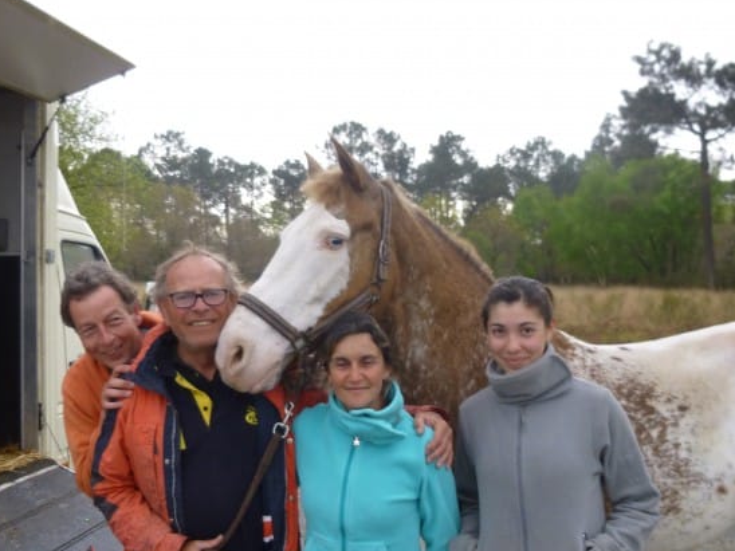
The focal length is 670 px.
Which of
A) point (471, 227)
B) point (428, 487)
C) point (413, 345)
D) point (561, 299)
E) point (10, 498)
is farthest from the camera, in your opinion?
point (471, 227)

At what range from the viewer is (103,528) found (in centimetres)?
366

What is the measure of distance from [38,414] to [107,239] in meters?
12.7

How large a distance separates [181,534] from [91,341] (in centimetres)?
63

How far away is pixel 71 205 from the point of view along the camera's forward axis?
19.0 feet

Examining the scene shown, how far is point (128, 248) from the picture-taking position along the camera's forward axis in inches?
686

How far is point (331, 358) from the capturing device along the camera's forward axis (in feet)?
5.62

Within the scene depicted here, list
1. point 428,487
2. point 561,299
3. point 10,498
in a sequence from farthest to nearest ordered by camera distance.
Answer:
point 561,299 > point 10,498 > point 428,487

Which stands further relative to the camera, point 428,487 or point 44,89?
point 44,89

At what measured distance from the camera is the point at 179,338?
183 cm

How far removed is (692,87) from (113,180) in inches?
868

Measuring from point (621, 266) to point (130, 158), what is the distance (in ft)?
67.4

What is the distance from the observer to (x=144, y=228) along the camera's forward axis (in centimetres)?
1808

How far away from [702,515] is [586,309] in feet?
39.1

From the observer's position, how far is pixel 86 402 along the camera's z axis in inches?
78.3

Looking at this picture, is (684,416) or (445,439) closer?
(445,439)

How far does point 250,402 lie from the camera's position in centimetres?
182

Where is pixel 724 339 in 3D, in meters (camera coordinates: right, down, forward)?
(1.44, 0.26, 2.67)

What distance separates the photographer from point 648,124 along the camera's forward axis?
27142mm

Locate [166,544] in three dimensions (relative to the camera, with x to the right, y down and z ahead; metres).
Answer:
(-0.50, 0.67, 1.63)

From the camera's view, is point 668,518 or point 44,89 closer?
point 668,518

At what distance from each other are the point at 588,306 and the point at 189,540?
13.3 m

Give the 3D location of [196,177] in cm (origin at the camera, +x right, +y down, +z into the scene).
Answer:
(-614, -350, 2410)
